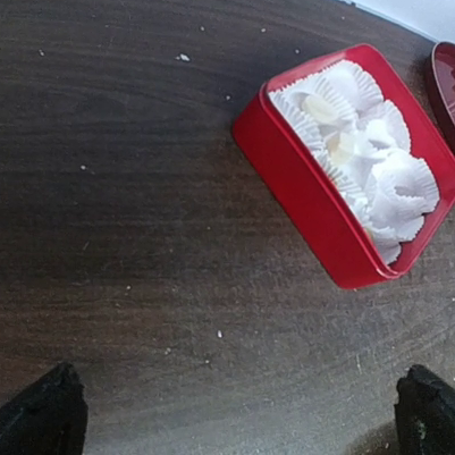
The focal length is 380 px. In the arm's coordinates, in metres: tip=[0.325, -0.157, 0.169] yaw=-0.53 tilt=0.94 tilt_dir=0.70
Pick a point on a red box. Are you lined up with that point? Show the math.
Red box: at (310, 199)
Spot straight below the gripper: (139, 370)
Offset right in the picture ≈ 0.112 m
Offset up in the picture ≈ 0.128 m
Picture right, in the arm's axes = (cos(yaw), sin(yaw)) = (cos(-0.53), sin(-0.53)) = (0.863, -0.506)
Picture up, in the arm's axes = (-sin(yaw), cos(yaw)) = (0.506, 0.863)
Move = offset right · picture right + offset up · picture up = 0.112 · (0.863, -0.506) + 0.128 · (0.506, 0.863) = (0.161, 0.054) m
Target = tip + move = (0.325, -0.157) + (0.161, 0.054) = (0.486, -0.103) m
Length of the move = √(0.161² + 0.054²) = 0.170 m
Lined up (within 0.02 m)? 0.170 ≥ 0.02, so no
